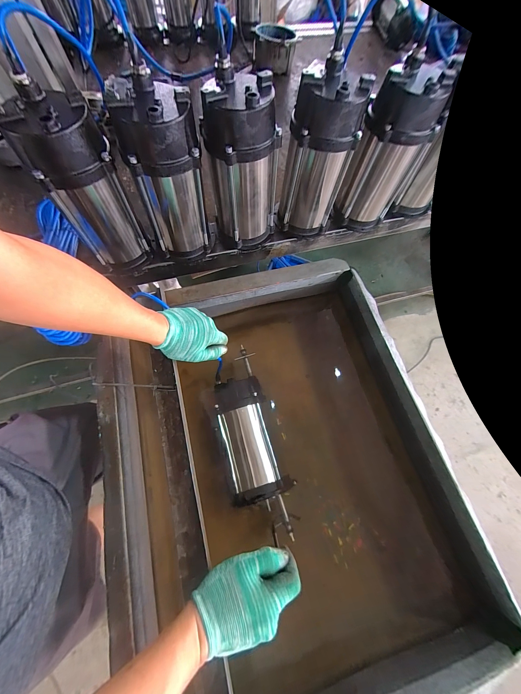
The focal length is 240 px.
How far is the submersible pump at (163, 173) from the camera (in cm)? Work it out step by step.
Edges: (140, 64), (190, 259)
Real span ≈ 37.3 cm
Span in the image = √((190 − 140)² + (259 − 64)²) = 201 px
Depth = focal length × real span / span in the image = 240 × 37.3 / 201 = 44.5 cm
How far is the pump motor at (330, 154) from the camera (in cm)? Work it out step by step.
Edges: (342, 49), (294, 235)
Real span ≈ 39.0 cm
Span in the image = √((342 − 294)² + (235 − 49)²) = 192 px
Depth = focal length × real span / span in the image = 240 × 39.0 / 192 = 48.8 cm
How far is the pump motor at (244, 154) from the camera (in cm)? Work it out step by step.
Edges: (226, 59), (254, 248)
Real span ≈ 36.6 cm
Span in the image = √((254 − 226)² + (248 − 59)²) = 191 px
Depth = focal length × real span / span in the image = 240 × 36.6 / 191 = 46.0 cm
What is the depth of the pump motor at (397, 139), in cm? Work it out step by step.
Edges: (423, 53), (361, 230)
Real span ≈ 38.6 cm
Span in the image = √((423 − 361)² + (230 − 53)²) = 188 px
Depth = focal length × real span / span in the image = 240 × 38.6 / 188 = 49.3 cm
